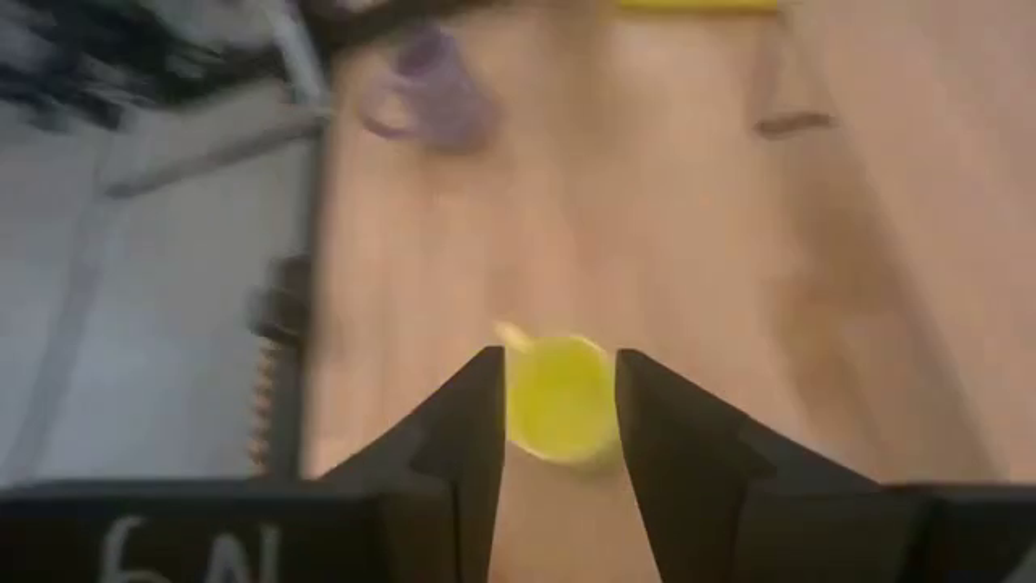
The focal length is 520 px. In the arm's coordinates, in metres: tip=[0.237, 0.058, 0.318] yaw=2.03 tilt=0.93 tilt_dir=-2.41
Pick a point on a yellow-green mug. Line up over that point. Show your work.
Yellow-green mug: pixel (557, 397)
Spot straight below the gripper: (687, 530)
Offset right in the image ≈ -0.075 m
Offset up in the image ≈ 0.087 m
Image right, in the arm's axes = (cos(yaw), sin(yaw)) = (cos(2.03), sin(2.03)) = (-0.443, 0.896)
Image up, in the arm's axes = (-sin(yaw), cos(yaw)) = (-0.896, -0.443)
Move = offset right · image right + offset up · image up = -0.075 · (-0.443, 0.896) + 0.087 · (-0.896, -0.443) = (-0.045, -0.106) m
Goal = tip + move = (0.237, 0.058) + (-0.045, -0.106) = (0.192, -0.048) m
Length of the move = √((-0.045)² + (-0.106)²) = 0.115 m
Lined up before moving (within 0.02 m)? 0.115 ≥ 0.02, so no
